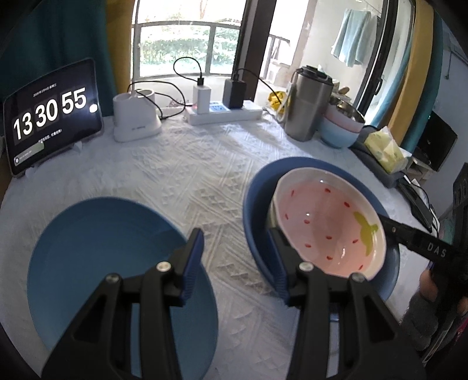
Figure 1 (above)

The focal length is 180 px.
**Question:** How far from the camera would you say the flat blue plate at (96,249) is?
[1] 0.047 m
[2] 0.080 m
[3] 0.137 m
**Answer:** 3

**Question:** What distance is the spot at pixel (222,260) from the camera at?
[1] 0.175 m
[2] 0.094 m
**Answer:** 1

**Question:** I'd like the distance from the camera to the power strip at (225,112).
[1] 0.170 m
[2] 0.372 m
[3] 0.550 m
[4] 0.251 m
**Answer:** 2

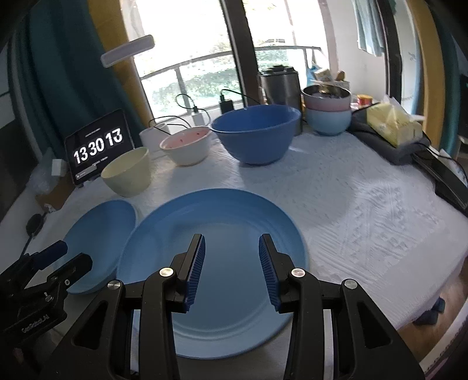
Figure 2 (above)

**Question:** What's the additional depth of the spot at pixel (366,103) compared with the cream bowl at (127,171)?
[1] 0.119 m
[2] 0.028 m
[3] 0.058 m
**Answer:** 1

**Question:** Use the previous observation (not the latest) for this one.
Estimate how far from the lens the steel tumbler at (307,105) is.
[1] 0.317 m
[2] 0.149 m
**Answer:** 1

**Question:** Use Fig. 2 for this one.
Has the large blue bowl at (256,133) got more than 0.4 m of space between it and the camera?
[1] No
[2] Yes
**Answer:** 1

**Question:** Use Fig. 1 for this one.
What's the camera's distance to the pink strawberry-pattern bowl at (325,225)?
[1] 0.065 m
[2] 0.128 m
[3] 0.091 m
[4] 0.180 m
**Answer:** 4

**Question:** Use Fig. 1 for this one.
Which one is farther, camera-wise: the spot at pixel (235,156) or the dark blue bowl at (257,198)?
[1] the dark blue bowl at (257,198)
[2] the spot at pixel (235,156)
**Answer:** 2

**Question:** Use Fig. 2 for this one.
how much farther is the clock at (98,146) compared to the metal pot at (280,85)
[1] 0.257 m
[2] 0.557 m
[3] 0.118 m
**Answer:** 3

